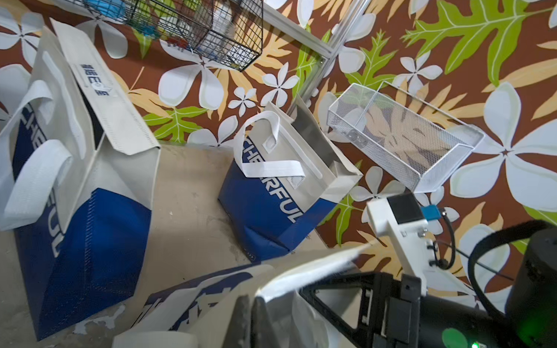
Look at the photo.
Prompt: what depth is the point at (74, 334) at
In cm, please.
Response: 28.7

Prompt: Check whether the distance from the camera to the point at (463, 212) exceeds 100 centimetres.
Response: no

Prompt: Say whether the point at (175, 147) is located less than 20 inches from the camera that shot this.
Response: no

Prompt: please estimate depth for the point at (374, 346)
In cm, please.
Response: 19.7

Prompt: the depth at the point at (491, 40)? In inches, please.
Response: 21.6

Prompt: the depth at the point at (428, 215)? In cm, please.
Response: 26.0

